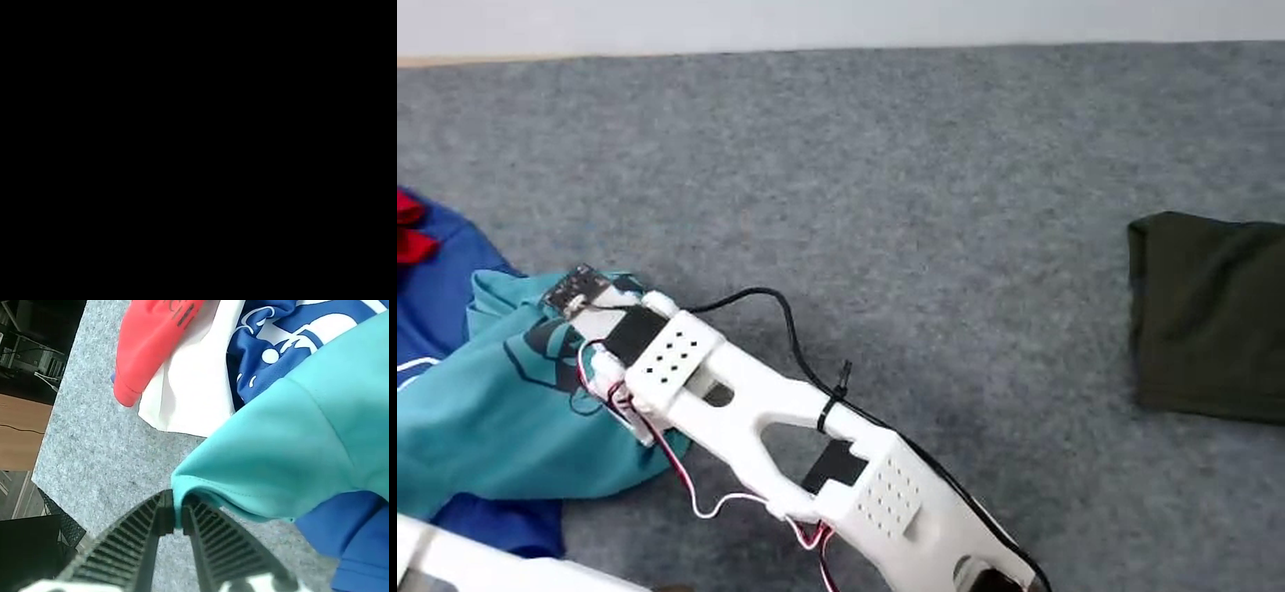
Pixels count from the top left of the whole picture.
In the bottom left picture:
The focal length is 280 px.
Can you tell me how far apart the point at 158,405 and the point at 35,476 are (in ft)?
0.73

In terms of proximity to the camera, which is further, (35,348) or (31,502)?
(31,502)

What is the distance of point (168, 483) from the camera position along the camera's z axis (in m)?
0.26

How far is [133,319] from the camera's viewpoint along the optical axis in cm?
23.2

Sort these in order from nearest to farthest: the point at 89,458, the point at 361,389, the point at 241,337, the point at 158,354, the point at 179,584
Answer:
the point at 361,389, the point at 241,337, the point at 158,354, the point at 179,584, the point at 89,458

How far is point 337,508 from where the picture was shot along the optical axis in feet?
0.58

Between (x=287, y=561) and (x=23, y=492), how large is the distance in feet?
5.64

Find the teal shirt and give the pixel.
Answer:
[295,442]

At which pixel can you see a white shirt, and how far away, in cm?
(194, 379), 21.0 cm

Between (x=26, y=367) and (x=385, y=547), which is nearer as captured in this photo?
(x=385, y=547)

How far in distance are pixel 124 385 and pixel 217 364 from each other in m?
0.08

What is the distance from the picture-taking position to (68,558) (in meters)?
1.31

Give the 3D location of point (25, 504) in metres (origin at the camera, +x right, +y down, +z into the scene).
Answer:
(-0.934, 0.323, 1.564)

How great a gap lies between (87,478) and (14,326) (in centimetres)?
174.6

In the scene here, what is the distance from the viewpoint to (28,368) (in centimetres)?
137.1

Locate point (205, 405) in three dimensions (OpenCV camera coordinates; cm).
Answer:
(0.8, -3.1, 21.3)

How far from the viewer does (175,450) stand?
258 millimetres

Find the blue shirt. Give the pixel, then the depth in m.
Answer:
[295,329], 0.206 m

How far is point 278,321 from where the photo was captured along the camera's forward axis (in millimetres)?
210

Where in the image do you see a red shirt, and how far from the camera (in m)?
[153, 341], 0.212 m

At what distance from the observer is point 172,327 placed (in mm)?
203
